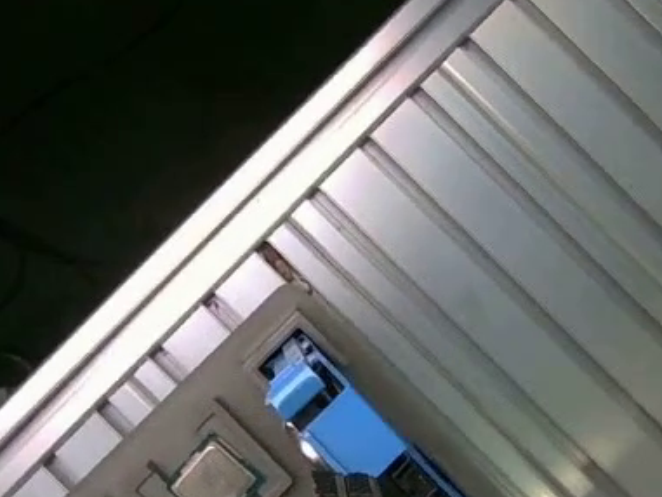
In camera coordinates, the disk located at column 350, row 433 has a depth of twenty-one centimetres.
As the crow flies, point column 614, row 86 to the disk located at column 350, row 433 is twenty-eight centimetres.
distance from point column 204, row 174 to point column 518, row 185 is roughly eighty-six centimetres
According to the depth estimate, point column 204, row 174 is one hundred eighteen centimetres from the camera.
